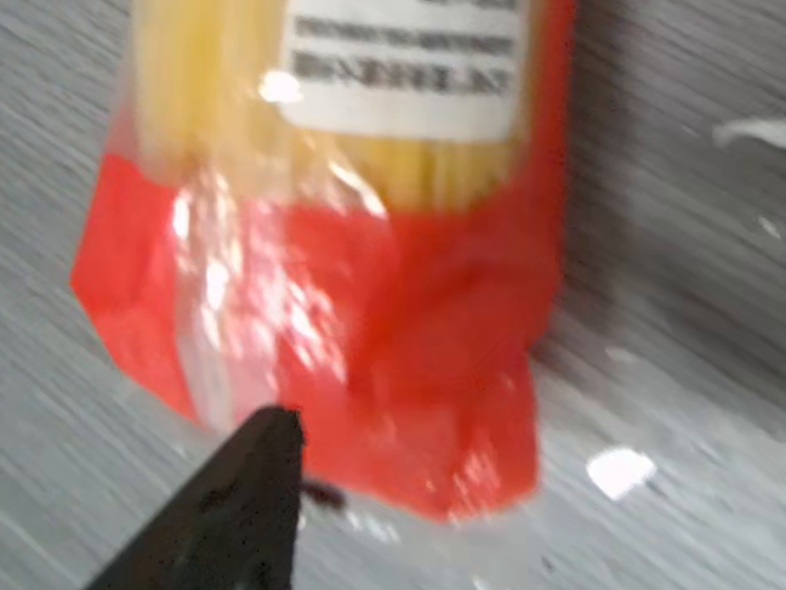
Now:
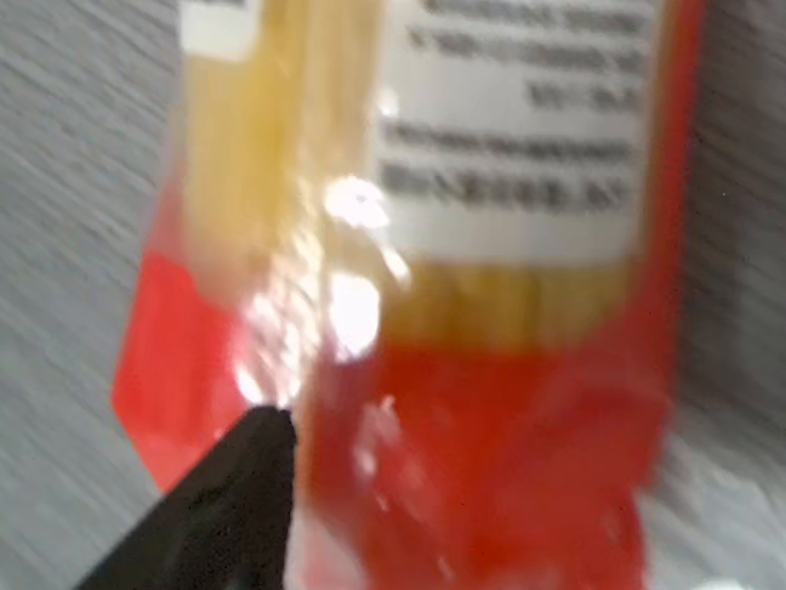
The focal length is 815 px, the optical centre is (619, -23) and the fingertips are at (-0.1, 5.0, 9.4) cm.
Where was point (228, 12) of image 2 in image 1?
out of view
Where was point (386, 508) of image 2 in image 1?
[298, 351]
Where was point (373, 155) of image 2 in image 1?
[287, 47]
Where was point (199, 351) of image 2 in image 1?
[143, 230]
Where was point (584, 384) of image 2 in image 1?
[473, 246]
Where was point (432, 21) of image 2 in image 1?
out of view
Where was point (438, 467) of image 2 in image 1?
[345, 318]
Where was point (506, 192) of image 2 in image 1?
[400, 76]
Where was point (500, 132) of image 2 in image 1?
[395, 25]
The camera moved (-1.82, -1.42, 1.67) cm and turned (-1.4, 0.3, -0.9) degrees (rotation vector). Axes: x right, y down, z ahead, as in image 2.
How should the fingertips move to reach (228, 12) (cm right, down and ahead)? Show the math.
Same point in image 1: out of view, so can't triangulate
Depth by eye ≈ 10.9 cm
Right of the camera = (x - centre x) × depth / focal length = (228 - 619) × 10.9 / 815 = -5.2 cm
Down from the camera = (y - centre y) × depth / focal length = (12 - (-23)) × 10.9 / 815 = 0.5 cm
Offset = (right, down, depth) - fingertips = (-5.2, 0.5, 10.9) - (-0.1, 5.0, 9.4) = (-5.1, -4.5, 1.5) cm
Between the fingers? no
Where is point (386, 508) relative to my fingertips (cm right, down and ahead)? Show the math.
Same point in image 1: (298, 351)
Lens distortion: small
Corrected for the turn = (298, 351) rotated by (1.4, -0.3, 0.9) degrees = (291, 323)
Shift in y = 323 - 508 = -185 px
Pixels from centre = 323 - (-23) = 346 px
Depth = (focal length × move down - pixels from centre × move ahead) / shift = (815 × (-1.42) - 346 × 1.67) / (-185) = (-1157.3 - 577.82) / (-185) = -1735.12 / (-185) = 9.4 cm
Right of the camera ≈ -2.7 cm
Down from the camera ≈ 5.7 cm
Offset = (right, down, depth) - fingertips = (-2.7, 5.7, 9.4) - (-0.1, 5.0, 9.4) = (-2.6, 0.7, 0.0) cm
Between the fingers? maybe
